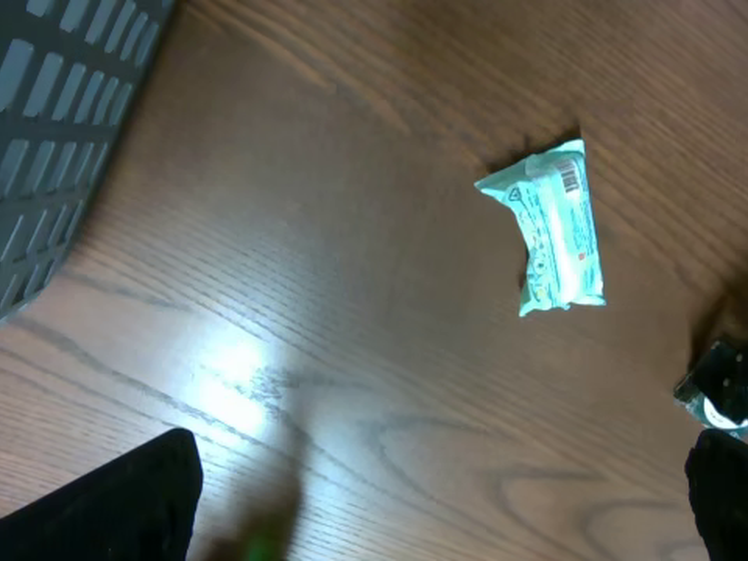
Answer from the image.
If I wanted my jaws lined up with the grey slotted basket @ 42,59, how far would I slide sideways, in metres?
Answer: 0.151 metres left.
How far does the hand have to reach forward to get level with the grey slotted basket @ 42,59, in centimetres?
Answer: 13.8 centimetres.
